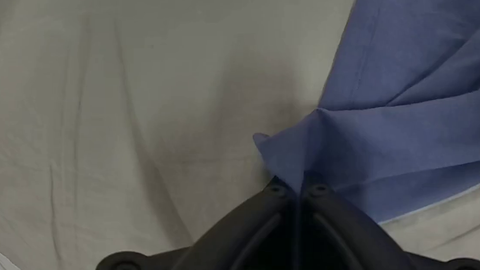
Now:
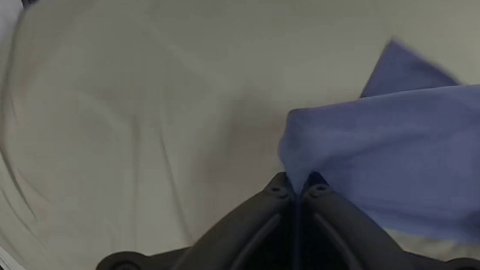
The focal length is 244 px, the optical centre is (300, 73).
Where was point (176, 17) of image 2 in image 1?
out of view
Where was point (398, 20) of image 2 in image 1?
out of view
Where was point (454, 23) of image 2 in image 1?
out of view
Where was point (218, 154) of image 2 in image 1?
[185, 27]
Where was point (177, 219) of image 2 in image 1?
[126, 126]
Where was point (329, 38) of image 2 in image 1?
out of view
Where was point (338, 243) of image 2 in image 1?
on the gripper
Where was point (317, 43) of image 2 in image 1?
out of view
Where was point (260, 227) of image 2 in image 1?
on the gripper
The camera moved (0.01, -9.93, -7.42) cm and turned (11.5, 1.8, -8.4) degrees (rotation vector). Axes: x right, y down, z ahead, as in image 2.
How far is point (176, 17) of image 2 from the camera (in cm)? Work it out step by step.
Same point in image 1: out of view, so can't triangulate
Depth ≈ 36.8 cm
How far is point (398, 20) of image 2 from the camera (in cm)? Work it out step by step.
Same point in image 1: out of view, so can't triangulate
Depth ≈ 48.9 cm
